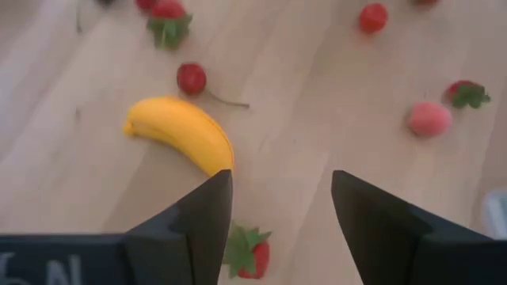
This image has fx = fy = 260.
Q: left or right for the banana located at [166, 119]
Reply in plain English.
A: The banana located at [166, 119] is positioned to the gripper's left.
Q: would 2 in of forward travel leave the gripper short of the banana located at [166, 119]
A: yes
